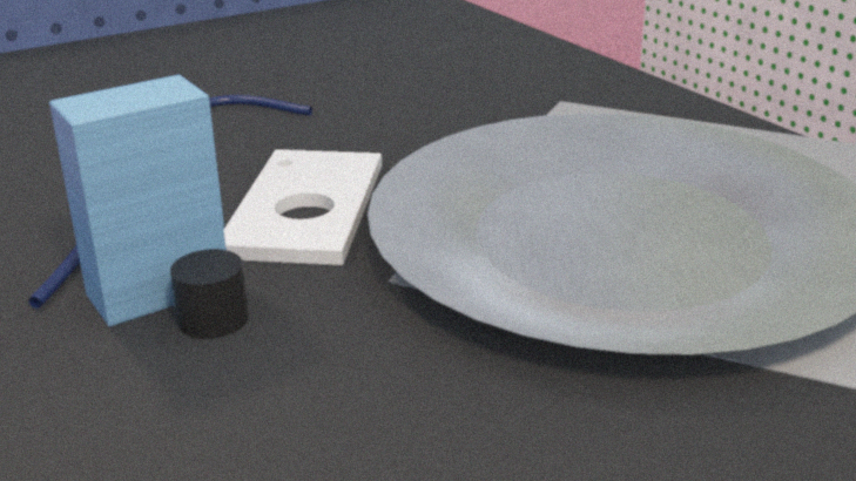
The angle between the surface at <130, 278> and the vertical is 0 degrees.
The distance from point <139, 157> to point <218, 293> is 6.7 cm.
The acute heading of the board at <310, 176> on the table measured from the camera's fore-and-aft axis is 7 degrees.
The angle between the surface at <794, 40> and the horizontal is 90 degrees.
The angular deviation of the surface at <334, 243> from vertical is 89 degrees.
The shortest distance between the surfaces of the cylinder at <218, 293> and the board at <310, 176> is 3.9 cm.
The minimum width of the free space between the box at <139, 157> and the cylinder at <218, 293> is 0.5 cm.
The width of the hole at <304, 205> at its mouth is 3.2 cm.
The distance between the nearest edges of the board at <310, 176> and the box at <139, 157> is 0.5 cm.
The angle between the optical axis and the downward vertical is 61 degrees.
